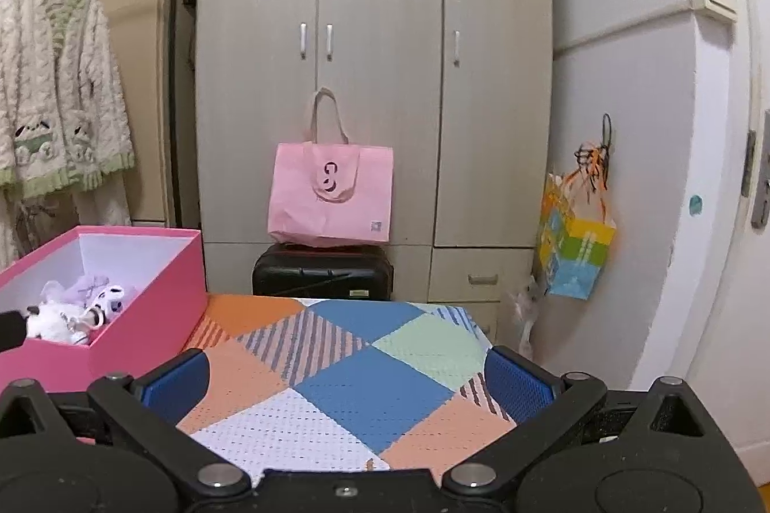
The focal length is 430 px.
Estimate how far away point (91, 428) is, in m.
0.074
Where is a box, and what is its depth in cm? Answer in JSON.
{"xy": [181, 298], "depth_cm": 46.7}
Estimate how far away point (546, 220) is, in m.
1.004
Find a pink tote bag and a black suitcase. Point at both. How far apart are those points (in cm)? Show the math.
Pink tote bag: pixel (331, 192), depth ~ 111.3 cm
Black suitcase: pixel (357, 272), depth ~ 107.7 cm
Offset in the image plane ~ 21.9 cm
Depth offset = 111.3 - 107.7 = 3.6 cm
Total distance = sqrt(offset in the image plane**2 + depth offset**2) = sqrt(21.9**2 + 3.6**2) = 22.2 cm
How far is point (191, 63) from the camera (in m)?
1.369
